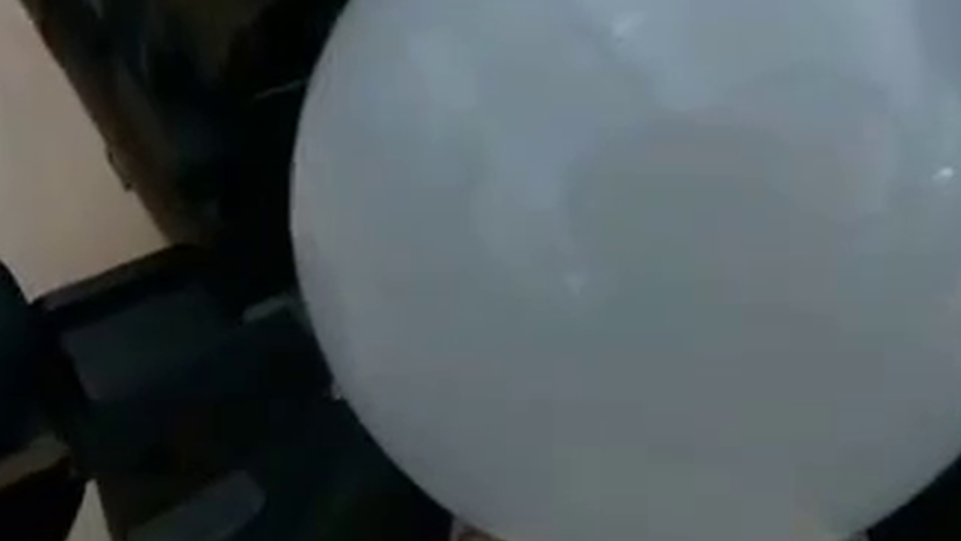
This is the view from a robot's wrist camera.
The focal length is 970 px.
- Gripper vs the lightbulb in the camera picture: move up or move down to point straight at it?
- up
